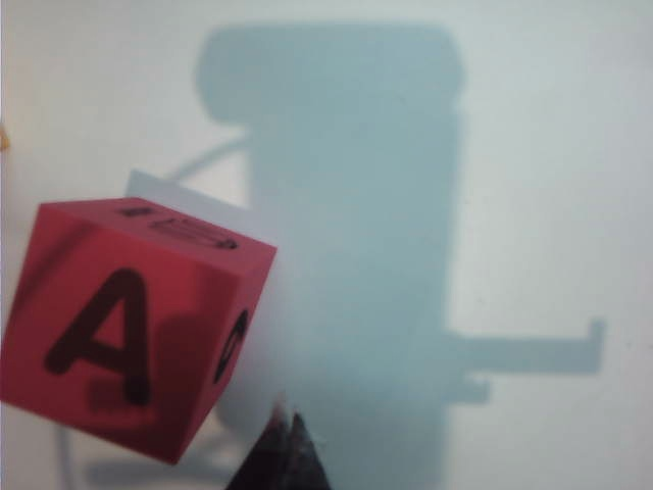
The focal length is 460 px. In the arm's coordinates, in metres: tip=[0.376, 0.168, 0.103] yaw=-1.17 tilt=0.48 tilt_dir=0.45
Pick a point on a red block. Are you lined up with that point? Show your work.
Red block: pixel (137, 298)
Where the gripper would land: (315, 335)
Offset right in the picture ≈ -0.039 m
Offset up in the picture ≈ 0.022 m
Picture right, in the arm's axes = (cos(yaw), sin(yaw)) = (cos(-1.17), sin(-1.17)) = (0.390, -0.921)
Picture up, in the arm's axes = (-sin(yaw), cos(yaw)) = (0.921, 0.390)
Move = offset right × picture right + offset up × picture up = -0.039 × (0.390, -0.921) + 0.022 × (0.921, 0.390) = (0.005, 0.044) m
New position = tip + move = (0.376, 0.168) + (0.005, 0.044) = (0.381, 0.212) m
Length of the move = √(0.005² + 0.044²) = 0.044 m
Lined up (within 0.02 m)? 0.044 ≥ 0.02, so no
